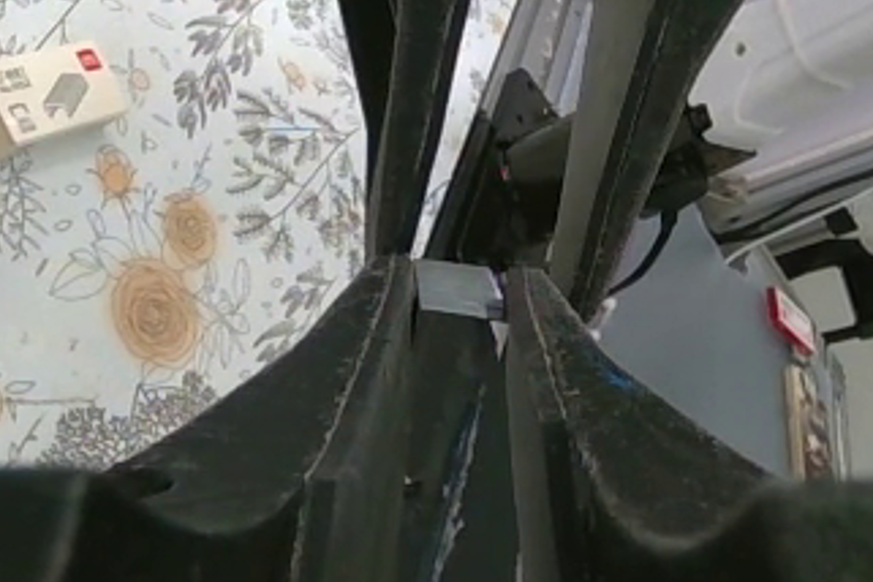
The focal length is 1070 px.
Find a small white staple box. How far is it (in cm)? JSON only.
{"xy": [20, 99], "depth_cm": 35.9}
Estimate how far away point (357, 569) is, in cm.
7.3
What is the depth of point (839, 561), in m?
0.032
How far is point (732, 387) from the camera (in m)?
0.848
